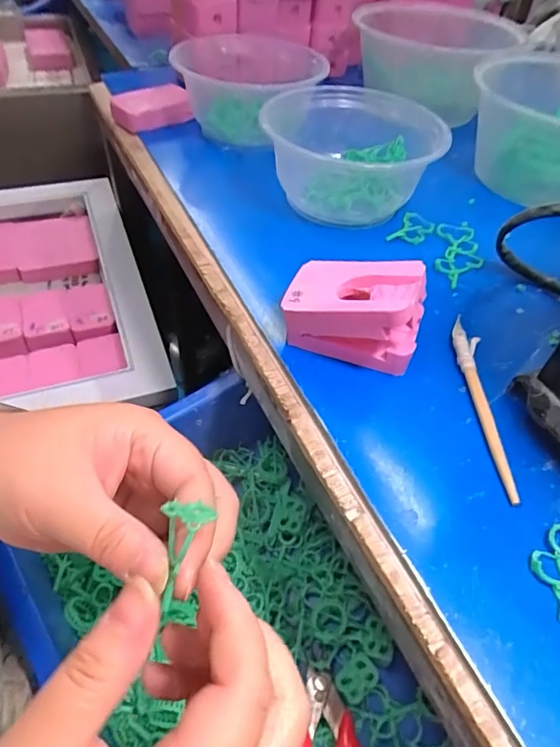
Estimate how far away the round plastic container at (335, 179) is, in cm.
37.9
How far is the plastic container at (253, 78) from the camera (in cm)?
45.4
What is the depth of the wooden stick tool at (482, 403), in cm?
26.7
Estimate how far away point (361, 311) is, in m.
0.254
